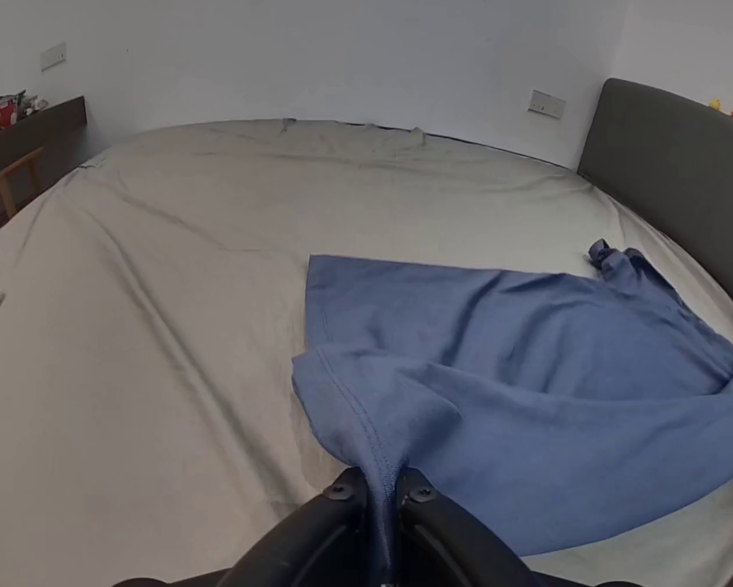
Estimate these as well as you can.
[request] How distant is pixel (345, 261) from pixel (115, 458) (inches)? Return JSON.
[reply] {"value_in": 12.6}
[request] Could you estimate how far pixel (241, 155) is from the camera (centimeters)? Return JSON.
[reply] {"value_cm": 76.6}
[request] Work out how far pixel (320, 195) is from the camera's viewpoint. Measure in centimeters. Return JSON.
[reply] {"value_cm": 58.7}
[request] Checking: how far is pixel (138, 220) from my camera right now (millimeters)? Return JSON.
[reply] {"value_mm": 478}
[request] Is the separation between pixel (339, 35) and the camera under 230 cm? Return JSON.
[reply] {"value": true}
